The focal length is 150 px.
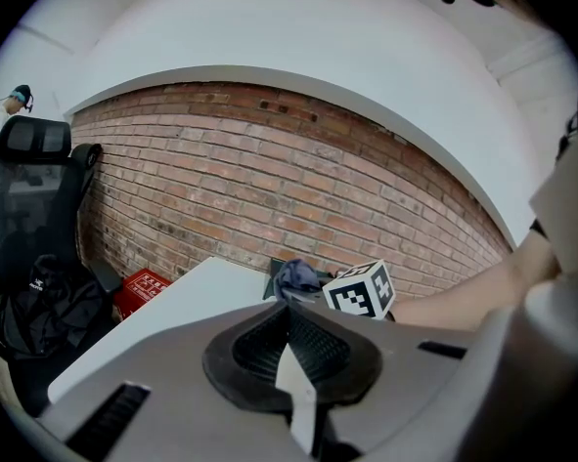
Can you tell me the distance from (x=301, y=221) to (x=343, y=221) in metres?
0.16

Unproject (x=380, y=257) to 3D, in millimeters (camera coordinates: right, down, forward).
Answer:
(388, 113, 563)

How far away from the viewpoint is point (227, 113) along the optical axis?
0.46 metres

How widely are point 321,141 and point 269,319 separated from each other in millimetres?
571

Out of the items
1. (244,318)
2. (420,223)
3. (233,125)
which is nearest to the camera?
(244,318)

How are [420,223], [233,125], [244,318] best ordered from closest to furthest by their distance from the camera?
[244,318], [233,125], [420,223]

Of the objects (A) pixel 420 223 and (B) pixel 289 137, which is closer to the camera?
(B) pixel 289 137

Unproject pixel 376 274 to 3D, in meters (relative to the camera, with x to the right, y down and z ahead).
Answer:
(0.119, 0.061, 0.181)

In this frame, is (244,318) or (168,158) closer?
(244,318)

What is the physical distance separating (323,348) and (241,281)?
1.485 feet

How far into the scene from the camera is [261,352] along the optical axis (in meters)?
0.07

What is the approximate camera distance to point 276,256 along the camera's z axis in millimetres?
560

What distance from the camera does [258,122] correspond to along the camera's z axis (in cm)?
47.1

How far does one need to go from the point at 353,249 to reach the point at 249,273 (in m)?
0.41

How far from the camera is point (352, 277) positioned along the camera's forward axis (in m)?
0.18

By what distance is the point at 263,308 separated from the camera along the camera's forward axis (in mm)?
95

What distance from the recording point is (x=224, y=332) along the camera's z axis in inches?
2.42

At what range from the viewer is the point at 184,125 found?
18.29 inches

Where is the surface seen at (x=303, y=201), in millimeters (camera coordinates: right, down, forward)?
(53, -106, 524)

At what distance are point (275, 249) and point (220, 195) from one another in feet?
0.96

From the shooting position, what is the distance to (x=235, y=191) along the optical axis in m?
0.52

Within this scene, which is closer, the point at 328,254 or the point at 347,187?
the point at 347,187

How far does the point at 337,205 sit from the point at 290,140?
29.7 cm
